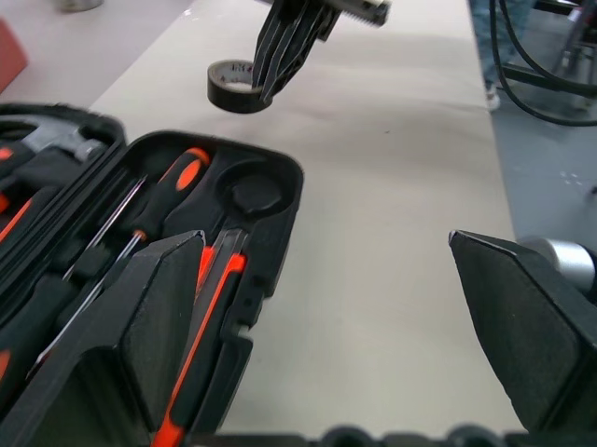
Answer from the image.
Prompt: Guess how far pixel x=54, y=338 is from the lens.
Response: Somewhere near 192mm.

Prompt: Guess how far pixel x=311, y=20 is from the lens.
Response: Somewhere near 247mm.

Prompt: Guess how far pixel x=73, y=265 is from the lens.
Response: Somewhere near 210mm.

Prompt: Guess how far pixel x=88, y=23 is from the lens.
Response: Somewhere near 479mm.

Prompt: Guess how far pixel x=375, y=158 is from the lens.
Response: Somewhere near 307mm.

